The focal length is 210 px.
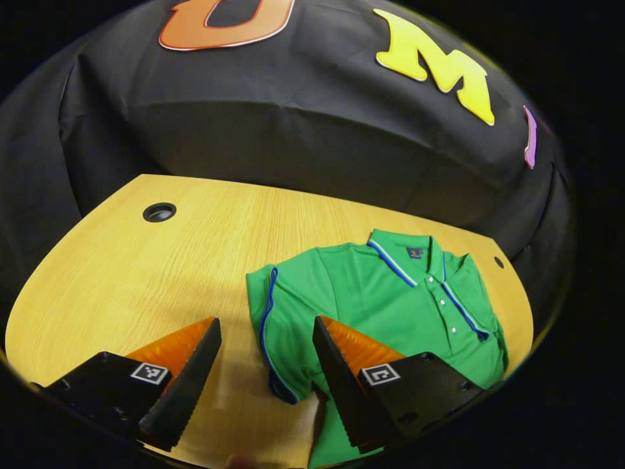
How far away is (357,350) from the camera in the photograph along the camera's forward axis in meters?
0.099

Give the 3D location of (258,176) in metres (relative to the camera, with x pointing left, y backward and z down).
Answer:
(0.097, -0.365, -0.124)

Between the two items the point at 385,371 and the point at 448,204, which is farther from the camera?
the point at 448,204

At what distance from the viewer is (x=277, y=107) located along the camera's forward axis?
278 millimetres

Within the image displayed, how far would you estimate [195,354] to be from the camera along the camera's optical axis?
0.081 m

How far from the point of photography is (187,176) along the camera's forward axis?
343 millimetres

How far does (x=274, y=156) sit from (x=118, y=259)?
11.93 inches

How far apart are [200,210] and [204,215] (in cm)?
1.6

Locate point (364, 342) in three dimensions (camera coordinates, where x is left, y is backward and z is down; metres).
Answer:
(-0.035, -0.108, 0.072)

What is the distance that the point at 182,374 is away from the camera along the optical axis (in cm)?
6.1

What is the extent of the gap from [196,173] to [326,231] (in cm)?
27.6

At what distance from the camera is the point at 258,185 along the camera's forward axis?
37.3 cm

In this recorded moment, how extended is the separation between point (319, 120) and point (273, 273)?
28.2 centimetres

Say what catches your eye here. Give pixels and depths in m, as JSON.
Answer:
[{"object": "wooden table", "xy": [131, 273], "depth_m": 0.148}, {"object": "green polo shirt", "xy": [379, 293], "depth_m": 0.226}]

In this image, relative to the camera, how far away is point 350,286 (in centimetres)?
22.4

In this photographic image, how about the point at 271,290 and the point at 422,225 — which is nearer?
the point at 271,290

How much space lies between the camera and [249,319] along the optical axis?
0.165 meters

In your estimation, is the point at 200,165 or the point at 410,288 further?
the point at 200,165
